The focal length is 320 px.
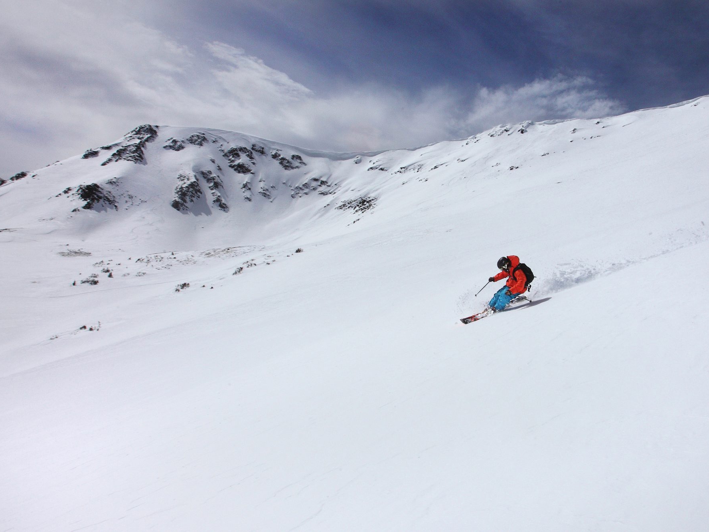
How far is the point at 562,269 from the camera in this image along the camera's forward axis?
30.8 ft

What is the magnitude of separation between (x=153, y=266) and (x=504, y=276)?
30.4m

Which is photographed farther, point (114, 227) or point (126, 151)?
point (126, 151)

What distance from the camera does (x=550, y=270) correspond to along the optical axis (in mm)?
9706

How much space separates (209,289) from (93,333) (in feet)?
19.8

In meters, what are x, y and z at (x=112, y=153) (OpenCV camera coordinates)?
(-57.88, -26.81, 73.75)

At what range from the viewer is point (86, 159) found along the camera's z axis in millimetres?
73209

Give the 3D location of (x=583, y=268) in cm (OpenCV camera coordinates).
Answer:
(645, 7, 906)

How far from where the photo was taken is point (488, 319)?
755 cm

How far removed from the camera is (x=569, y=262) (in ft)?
32.8

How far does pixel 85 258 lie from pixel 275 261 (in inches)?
922

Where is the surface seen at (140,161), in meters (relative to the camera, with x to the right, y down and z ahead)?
(-51.35, -25.11, 73.99)

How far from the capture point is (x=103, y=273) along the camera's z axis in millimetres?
25364

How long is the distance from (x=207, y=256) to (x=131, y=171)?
166 feet

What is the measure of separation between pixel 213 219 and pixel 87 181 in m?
23.4

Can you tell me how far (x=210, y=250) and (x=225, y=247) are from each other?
18.0m

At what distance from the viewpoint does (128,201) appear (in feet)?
201

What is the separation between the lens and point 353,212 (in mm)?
60856

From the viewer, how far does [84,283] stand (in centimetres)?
2205
